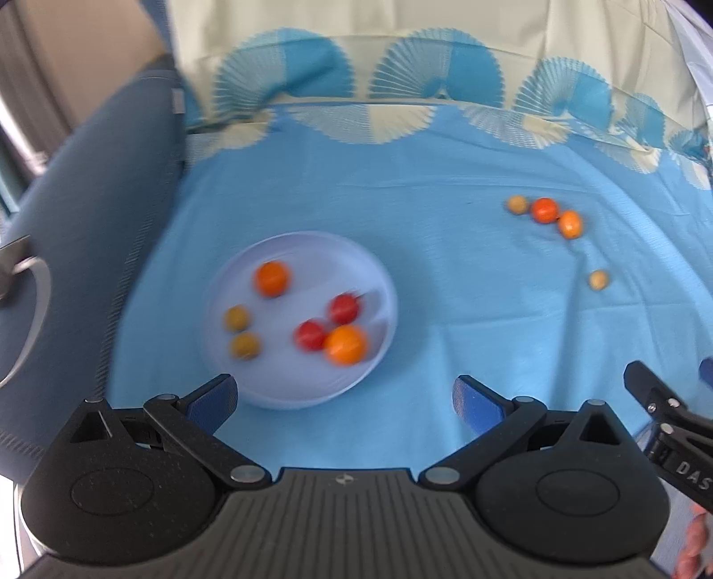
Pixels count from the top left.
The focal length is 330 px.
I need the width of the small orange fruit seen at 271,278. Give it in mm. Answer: 39
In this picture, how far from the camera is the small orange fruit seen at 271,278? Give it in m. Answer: 0.333
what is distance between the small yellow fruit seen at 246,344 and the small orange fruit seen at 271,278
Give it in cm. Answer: 7.3
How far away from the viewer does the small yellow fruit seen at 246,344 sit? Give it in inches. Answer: 11.9
